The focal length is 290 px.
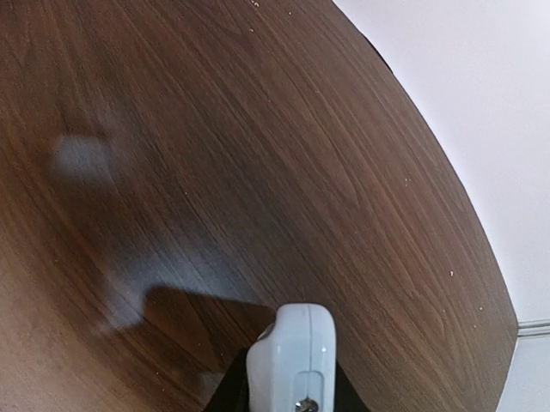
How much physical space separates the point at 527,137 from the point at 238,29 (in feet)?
1.426

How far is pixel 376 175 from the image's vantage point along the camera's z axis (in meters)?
0.294

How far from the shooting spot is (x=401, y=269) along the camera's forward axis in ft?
0.902

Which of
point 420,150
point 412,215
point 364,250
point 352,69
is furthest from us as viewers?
point 420,150

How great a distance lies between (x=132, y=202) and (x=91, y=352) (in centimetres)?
9.8

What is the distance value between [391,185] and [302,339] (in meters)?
0.272

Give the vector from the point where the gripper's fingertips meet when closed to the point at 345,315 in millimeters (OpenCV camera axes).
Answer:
(53, 37, 133)

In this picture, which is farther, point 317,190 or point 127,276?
point 317,190

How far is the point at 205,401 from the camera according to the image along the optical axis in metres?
0.155

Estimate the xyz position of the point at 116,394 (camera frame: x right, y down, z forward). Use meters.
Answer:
(-0.098, 0.114, 0.130)

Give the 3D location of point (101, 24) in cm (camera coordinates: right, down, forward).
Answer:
(-15.4, -15.7, 18.7)

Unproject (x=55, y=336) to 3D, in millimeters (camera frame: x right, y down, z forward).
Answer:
(-131, 77, 123)

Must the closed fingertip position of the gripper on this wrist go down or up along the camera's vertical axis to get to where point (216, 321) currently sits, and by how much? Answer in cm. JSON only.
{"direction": "down", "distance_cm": 2.1}

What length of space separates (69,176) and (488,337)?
558 mm

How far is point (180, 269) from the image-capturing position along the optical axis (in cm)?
17.5

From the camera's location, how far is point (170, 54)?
0.700ft

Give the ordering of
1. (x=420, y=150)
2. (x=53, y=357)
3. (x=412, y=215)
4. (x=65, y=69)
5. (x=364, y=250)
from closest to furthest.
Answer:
(x=53, y=357), (x=65, y=69), (x=364, y=250), (x=412, y=215), (x=420, y=150)

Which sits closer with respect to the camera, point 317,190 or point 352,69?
point 317,190

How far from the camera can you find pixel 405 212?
0.303m

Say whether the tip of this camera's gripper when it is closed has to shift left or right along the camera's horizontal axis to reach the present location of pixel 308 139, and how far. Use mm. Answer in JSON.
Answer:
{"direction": "right", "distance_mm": 24}

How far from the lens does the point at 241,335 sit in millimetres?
181

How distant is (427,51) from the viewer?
36.7cm

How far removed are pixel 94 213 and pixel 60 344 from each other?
8.4 centimetres

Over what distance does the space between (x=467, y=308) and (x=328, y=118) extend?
31.8cm

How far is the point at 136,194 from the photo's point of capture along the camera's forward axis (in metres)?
0.173

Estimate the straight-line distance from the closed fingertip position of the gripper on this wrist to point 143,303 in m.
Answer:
0.106

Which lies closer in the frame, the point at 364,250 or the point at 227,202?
the point at 227,202
